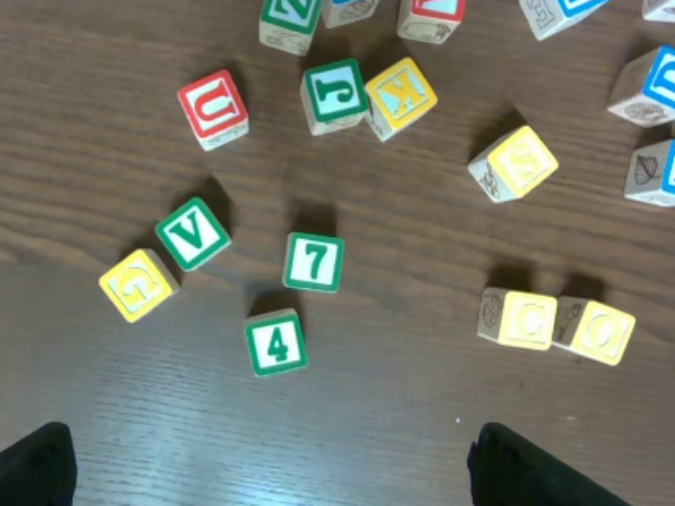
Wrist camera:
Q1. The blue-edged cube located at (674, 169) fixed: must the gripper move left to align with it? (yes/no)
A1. no

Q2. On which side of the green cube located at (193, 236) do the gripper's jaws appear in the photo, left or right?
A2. right

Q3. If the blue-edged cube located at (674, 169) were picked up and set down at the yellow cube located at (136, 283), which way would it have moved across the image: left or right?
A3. left

